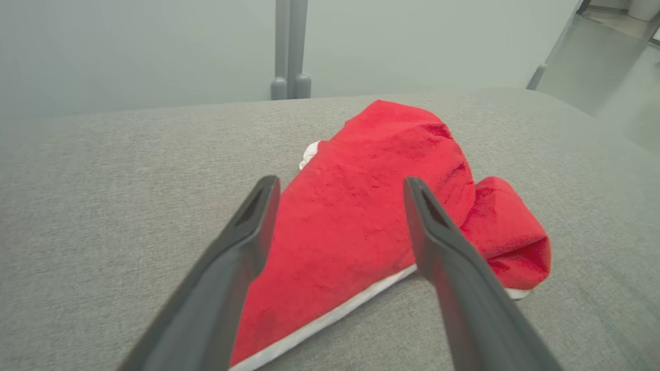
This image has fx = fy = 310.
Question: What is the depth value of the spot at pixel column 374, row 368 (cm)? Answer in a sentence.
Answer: It's 18 centimeters away.

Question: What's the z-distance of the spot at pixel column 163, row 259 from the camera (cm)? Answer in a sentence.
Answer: I'd say 20 centimeters.

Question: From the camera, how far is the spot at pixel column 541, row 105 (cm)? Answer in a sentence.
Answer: It's about 49 centimeters away.

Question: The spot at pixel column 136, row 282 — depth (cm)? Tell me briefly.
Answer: Maybe 19 centimeters.

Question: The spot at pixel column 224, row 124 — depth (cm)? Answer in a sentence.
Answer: It's about 32 centimeters away.

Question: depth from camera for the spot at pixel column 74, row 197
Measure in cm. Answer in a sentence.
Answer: The spot at pixel column 74, row 197 sits about 23 centimeters away.

